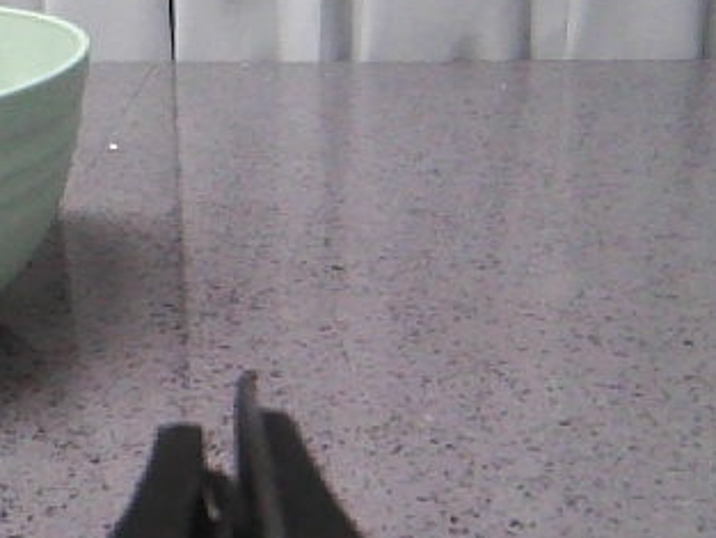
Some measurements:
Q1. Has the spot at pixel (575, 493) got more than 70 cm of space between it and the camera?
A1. nope

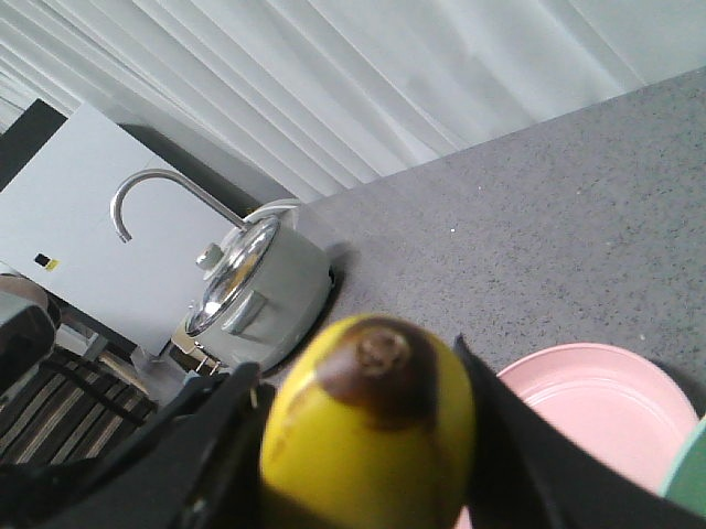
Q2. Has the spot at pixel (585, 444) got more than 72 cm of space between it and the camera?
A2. nope

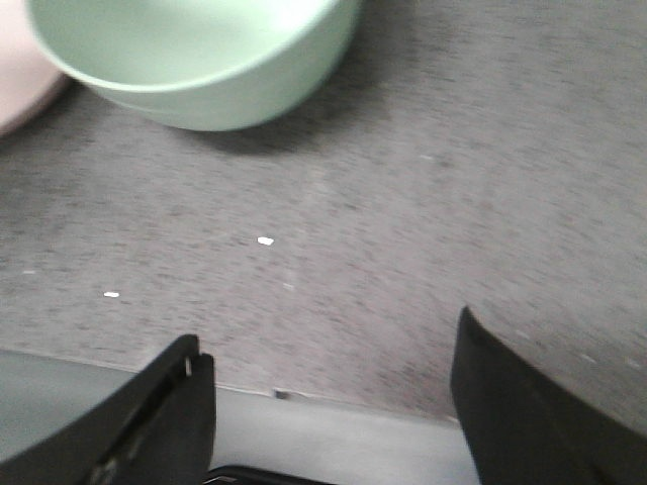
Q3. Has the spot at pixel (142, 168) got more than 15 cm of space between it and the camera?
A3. yep

